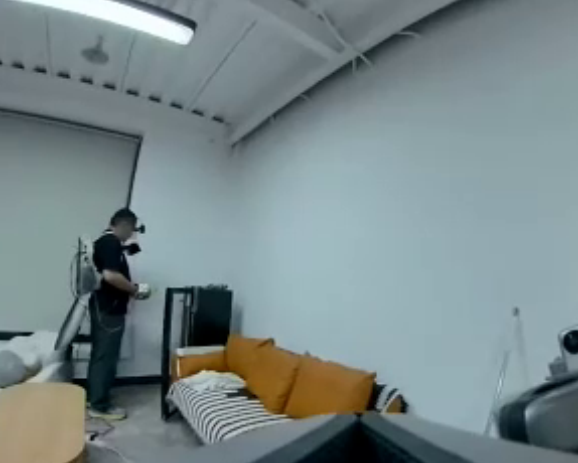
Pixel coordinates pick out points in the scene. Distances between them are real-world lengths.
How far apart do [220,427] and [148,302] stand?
1975 millimetres

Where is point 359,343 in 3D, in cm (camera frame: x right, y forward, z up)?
(38.8, 161.0, -63.4)

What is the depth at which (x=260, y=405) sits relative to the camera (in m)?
1.670

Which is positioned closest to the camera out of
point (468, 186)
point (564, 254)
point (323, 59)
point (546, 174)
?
point (564, 254)

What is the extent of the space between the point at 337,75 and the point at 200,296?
7.053 ft

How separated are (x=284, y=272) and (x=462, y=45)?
6.317ft

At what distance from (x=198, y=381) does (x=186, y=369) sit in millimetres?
186

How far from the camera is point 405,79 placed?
1.672m

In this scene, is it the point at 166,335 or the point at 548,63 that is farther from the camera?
the point at 166,335

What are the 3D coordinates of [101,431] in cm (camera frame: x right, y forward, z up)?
(-139.8, 179.3, -135.7)

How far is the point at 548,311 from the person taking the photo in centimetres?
84.9

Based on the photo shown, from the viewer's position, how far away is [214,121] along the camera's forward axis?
11.814 ft

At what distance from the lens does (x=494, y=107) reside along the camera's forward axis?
1180 mm

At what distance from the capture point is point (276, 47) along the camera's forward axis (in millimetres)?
2285

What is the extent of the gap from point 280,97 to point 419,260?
6.512 ft

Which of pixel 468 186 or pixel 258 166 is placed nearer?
pixel 468 186

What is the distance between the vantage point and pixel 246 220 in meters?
3.105

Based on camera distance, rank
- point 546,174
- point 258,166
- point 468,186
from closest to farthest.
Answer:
point 546,174, point 468,186, point 258,166

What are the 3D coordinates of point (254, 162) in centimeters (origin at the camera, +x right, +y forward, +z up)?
(-36.0, 318.9, 71.9)

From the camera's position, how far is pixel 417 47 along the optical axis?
1.630 m

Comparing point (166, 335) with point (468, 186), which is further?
point (166, 335)

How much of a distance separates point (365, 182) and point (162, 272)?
91.84 inches

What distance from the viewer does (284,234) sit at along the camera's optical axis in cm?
245.7
